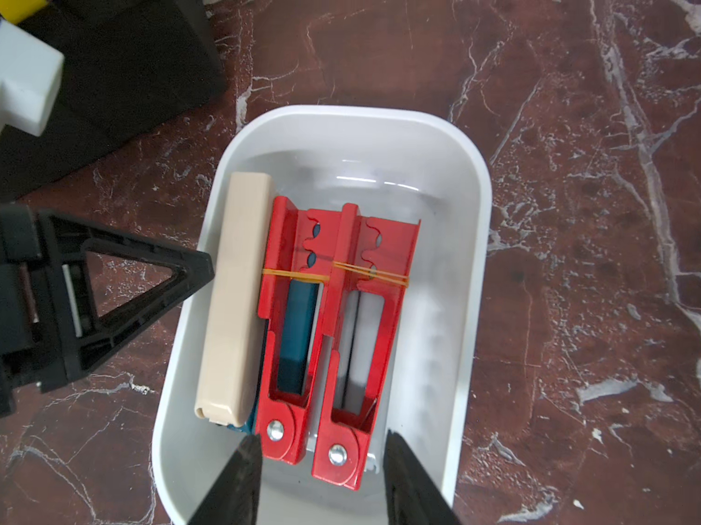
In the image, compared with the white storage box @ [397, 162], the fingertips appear lower.
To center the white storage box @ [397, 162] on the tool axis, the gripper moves 53 mm to the right and 55 mm up.
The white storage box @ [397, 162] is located 185 mm from the end effector's fingertips.
